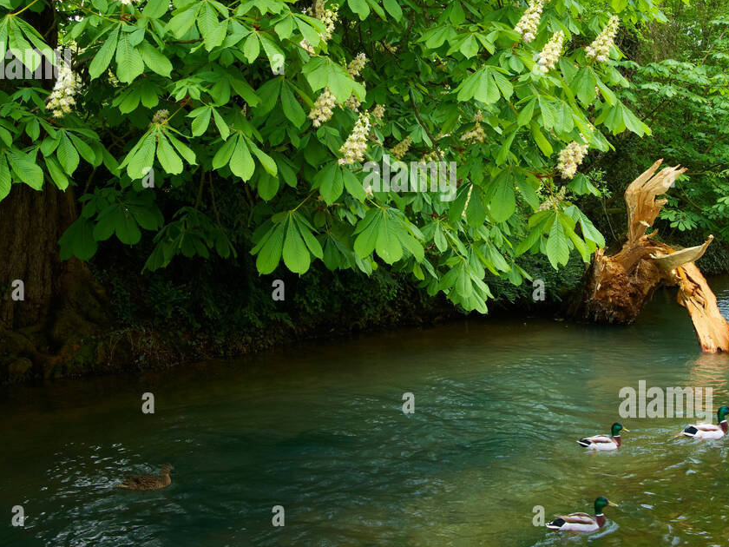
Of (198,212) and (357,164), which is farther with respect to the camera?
(198,212)

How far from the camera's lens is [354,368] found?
10.7 metres

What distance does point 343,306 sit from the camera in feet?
41.5

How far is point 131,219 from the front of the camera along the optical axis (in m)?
5.78

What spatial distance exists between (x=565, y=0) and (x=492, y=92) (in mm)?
1661

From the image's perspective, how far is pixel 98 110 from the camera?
6.39m

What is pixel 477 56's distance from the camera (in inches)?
182

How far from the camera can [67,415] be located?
8621 mm

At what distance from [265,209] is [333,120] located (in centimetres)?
138

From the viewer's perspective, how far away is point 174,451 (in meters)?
7.63

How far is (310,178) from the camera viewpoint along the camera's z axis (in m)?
4.49

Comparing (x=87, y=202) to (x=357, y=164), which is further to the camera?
(x=87, y=202)

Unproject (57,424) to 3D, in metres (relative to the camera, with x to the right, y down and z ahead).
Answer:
(-3.03, 1.48, 8.33)

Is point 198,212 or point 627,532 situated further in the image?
point 198,212

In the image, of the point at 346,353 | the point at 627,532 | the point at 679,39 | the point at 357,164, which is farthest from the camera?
the point at 679,39

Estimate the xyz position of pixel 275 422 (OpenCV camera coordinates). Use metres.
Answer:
(-0.90, 1.51, 8.47)

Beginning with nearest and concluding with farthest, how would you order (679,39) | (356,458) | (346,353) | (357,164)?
(357,164) → (356,458) → (346,353) → (679,39)

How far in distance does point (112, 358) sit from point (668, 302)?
428 inches

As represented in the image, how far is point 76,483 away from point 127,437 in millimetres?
1116

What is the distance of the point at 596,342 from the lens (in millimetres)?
12094

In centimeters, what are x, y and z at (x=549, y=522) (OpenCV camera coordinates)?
(135, 181, 598)

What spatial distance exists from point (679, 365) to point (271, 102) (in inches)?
326

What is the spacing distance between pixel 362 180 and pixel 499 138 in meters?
1.06
